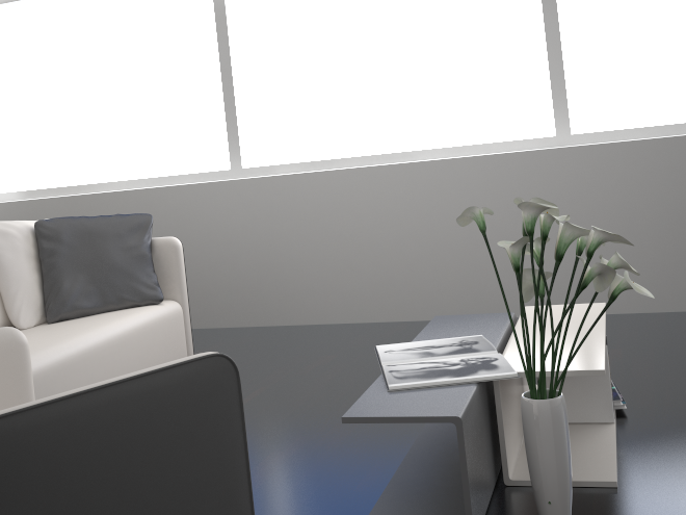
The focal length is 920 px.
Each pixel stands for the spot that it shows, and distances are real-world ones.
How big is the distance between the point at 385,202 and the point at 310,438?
82.4 inches

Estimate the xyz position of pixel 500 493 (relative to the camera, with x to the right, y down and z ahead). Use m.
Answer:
(0.42, 0.63, 2.60)

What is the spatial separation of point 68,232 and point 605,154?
267 cm

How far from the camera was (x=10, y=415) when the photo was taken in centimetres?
127

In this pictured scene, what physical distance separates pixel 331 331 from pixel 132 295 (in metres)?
1.37

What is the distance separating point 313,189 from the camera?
17.1 feet

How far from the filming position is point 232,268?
544 cm

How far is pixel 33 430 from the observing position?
4.24ft

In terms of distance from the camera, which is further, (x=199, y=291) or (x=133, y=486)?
(x=199, y=291)

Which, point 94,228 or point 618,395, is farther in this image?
point 94,228

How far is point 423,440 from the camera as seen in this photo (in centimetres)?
305

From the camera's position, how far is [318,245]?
5.25 m

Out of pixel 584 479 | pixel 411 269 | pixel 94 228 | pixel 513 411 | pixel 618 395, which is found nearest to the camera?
pixel 584 479

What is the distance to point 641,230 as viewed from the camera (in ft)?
15.4

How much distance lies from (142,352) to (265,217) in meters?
1.67

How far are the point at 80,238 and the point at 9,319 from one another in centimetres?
47

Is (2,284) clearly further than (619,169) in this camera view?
No

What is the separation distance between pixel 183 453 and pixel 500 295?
3.65 m

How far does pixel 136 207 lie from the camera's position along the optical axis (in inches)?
220

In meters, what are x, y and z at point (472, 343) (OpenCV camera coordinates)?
(0.40, 0.26, 2.92)

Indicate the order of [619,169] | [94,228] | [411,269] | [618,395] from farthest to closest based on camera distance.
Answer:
[411,269] > [619,169] > [94,228] > [618,395]

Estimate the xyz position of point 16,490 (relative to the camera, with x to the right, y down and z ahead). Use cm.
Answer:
(-45, 31, 127)

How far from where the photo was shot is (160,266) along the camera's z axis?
4214 mm
